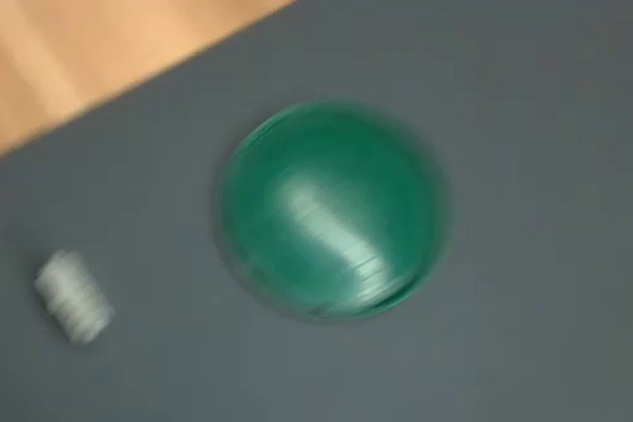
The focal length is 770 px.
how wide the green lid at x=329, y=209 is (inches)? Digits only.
3.7
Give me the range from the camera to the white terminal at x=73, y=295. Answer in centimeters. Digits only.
27.0
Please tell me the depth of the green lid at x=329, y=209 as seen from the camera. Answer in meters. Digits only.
0.305
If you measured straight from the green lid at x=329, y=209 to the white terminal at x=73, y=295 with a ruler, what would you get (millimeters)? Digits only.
105
